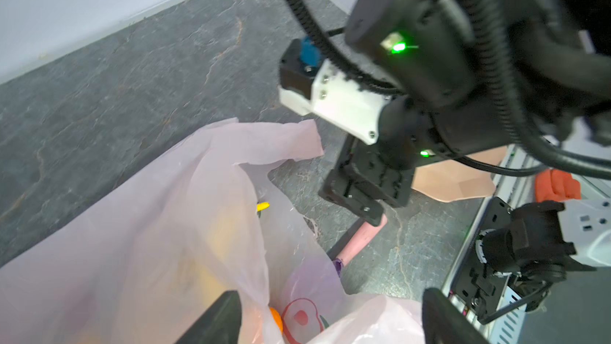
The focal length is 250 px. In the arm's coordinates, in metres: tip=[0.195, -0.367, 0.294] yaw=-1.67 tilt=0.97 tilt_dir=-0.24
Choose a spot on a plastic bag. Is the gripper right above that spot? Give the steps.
Plastic bag: pixel (80, 313)
Spot straight below the gripper: (287, 303)
Offset right in the picture ≈ -0.240 m
Offset up in the picture ≈ -0.009 m
Picture right, in the arm's axes = (cos(yaw), sin(yaw)) = (cos(-1.67), sin(-1.67)) = (-0.099, -0.995)
Picture up, in the arm's axes = (-sin(yaw), cos(yaw)) = (0.995, -0.099)
Move = offset right * picture right + offset up * picture up = -0.240 * (-0.099, -0.995) + (-0.009) * (0.995, -0.099) = (0.015, 0.240) m
Goal = tip + move = (0.195, -0.367) + (0.015, 0.240) = (0.210, -0.127) m
Distance to move = sqrt(0.015^2 + 0.240^2) = 0.240 m
Lined up (within 0.02 m)? 0.240 >= 0.02, so no
